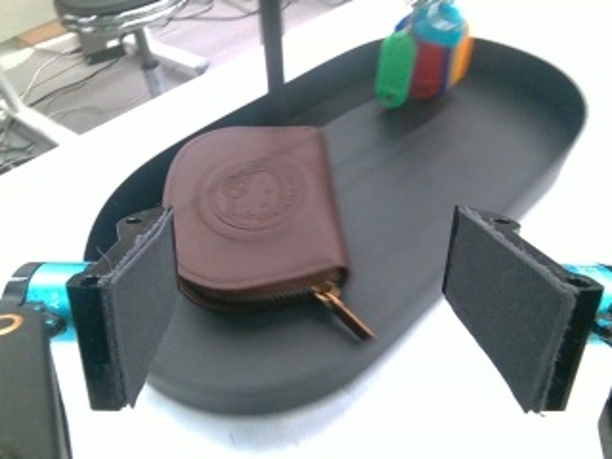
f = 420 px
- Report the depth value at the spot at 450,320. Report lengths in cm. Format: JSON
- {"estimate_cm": 19}
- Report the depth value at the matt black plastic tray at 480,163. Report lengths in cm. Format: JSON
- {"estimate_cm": 25}
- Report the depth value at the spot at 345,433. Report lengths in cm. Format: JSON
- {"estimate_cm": 16}
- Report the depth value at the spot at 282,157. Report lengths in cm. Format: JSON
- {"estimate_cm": 22}
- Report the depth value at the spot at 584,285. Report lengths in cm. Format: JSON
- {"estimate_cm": 7}
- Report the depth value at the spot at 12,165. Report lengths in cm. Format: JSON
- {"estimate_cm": 131}
